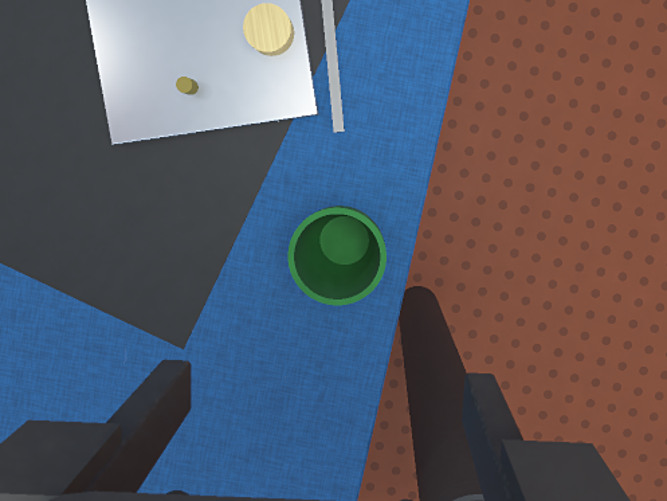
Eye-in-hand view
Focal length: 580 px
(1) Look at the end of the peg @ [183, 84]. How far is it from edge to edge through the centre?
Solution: 0.5 inches
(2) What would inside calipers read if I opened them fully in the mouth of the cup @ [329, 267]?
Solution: 2.4 inches
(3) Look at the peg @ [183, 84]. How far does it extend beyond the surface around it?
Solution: 0.6 inches
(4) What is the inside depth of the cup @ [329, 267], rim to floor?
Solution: 3.2 inches
